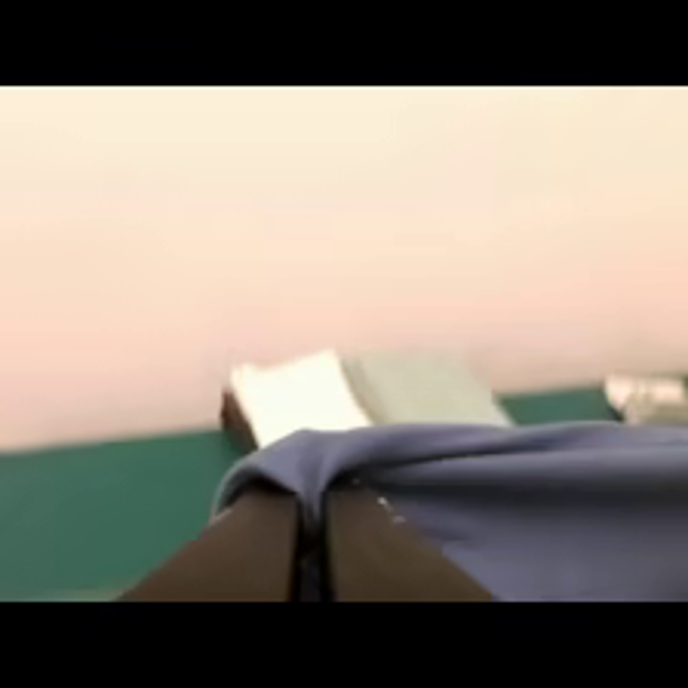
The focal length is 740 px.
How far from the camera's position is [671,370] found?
2.647 ft

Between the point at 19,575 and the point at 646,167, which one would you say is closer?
the point at 19,575

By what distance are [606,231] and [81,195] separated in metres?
0.475

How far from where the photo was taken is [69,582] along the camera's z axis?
19.19 inches

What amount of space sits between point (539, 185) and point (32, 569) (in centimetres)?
51.6

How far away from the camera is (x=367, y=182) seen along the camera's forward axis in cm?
62.2

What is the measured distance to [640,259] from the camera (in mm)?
726

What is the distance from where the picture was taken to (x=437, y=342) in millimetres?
721

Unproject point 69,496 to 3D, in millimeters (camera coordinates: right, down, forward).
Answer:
(-193, 108, 566)

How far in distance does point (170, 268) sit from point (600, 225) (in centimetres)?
40.1

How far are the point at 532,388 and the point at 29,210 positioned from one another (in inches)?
20.28

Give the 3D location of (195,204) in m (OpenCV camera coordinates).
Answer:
(-0.102, -0.123, 0.598)

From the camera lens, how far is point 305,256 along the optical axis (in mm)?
643

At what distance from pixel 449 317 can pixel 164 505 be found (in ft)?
1.054

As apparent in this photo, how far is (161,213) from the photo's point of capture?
1.954ft

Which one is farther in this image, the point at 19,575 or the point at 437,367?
the point at 437,367

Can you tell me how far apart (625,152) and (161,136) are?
0.408 meters

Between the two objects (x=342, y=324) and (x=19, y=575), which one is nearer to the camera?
(x=19, y=575)

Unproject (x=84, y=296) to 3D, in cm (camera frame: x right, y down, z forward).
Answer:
(-19.8, -5.0, 61.7)

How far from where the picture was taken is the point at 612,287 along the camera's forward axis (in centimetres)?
73.5

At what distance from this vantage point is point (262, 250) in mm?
632
